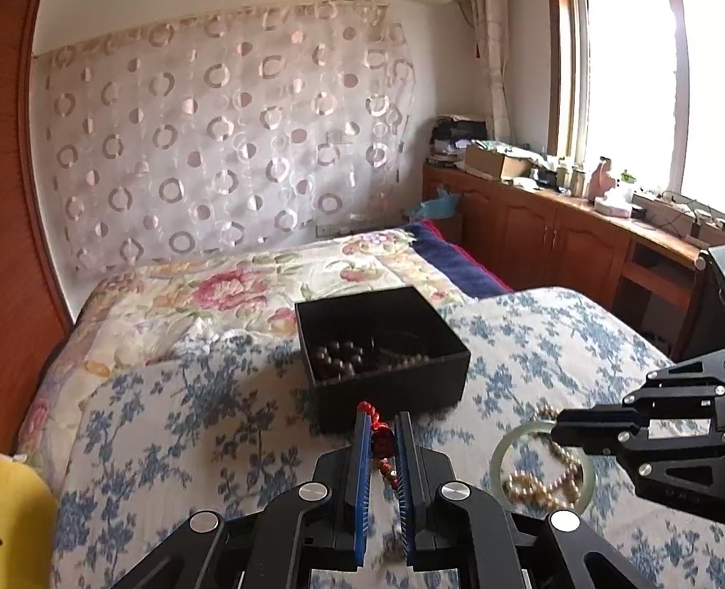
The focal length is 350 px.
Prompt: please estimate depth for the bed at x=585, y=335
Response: 38 cm

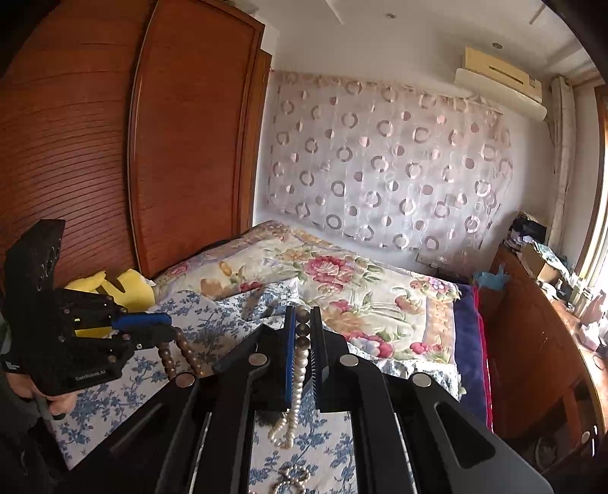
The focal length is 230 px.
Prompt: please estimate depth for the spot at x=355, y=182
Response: 199 cm

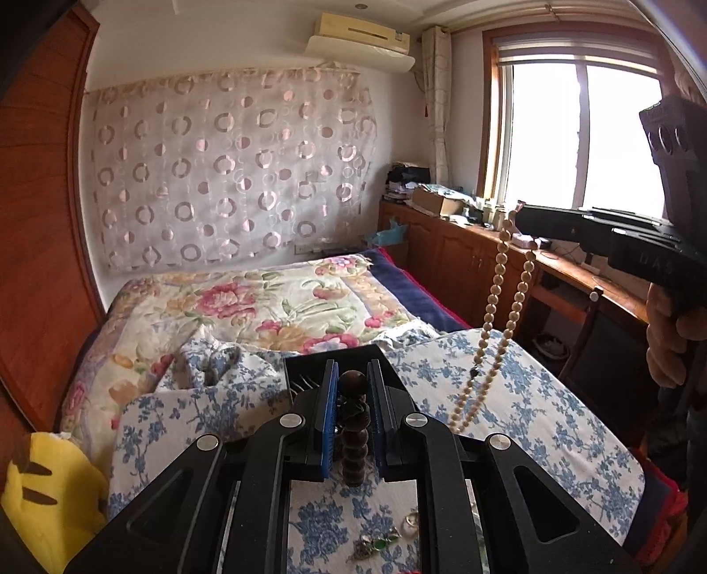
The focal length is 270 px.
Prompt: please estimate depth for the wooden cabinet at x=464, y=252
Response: 157 cm

